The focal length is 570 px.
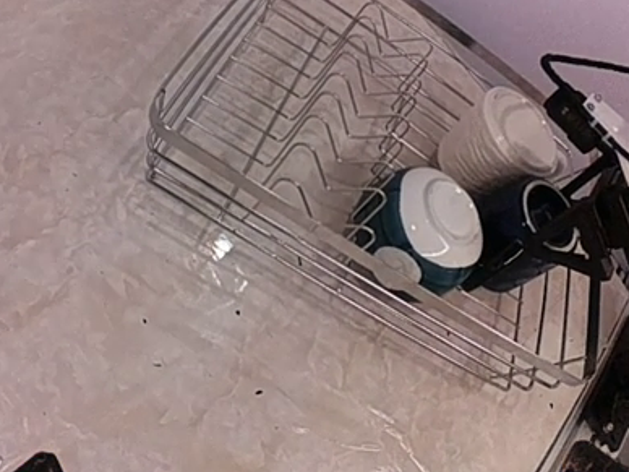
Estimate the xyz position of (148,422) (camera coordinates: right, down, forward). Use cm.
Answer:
(-11.1, 12.6, 36.1)

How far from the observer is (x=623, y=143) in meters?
0.39

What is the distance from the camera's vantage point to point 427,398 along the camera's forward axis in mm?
475

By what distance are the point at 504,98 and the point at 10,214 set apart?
1.467 ft

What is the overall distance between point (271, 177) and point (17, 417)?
28.6 centimetres

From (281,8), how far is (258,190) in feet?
1.06

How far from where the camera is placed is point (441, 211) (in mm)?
445

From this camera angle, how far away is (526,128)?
20.36 inches

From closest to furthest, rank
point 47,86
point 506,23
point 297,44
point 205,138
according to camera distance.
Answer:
point 47,86 < point 205,138 < point 297,44 < point 506,23

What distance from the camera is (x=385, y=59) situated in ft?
2.10

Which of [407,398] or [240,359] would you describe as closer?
[240,359]

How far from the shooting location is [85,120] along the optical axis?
429mm

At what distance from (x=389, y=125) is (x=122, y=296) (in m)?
0.33

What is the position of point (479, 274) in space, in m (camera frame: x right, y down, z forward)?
(0.153, 0.037, 0.521)

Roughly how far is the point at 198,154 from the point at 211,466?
21.0cm

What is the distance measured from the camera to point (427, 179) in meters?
0.46

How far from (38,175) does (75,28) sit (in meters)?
0.16

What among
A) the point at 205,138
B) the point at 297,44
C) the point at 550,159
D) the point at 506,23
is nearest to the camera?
the point at 205,138

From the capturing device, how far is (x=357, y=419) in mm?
437

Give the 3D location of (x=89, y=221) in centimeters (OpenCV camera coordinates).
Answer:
(-16.5, -0.9, 39.9)

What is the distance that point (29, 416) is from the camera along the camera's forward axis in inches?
12.79

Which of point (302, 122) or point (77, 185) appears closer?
point (77, 185)
